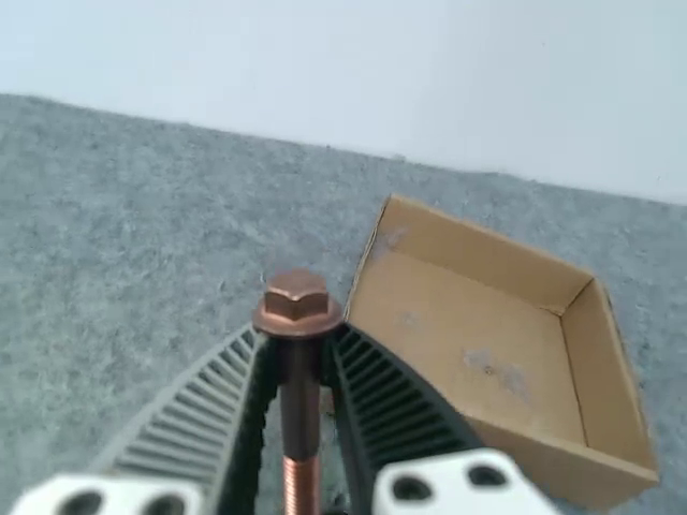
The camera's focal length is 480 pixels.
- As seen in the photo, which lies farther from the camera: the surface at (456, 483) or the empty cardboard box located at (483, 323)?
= empty cardboard box located at (483, 323)
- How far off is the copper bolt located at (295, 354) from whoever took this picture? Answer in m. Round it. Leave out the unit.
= 0.11
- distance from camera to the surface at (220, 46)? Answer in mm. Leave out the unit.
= 400
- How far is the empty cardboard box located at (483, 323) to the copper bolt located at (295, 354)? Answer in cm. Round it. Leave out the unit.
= 26
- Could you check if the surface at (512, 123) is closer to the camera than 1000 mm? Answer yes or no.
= yes
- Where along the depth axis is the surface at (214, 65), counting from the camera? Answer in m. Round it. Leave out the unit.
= 0.41
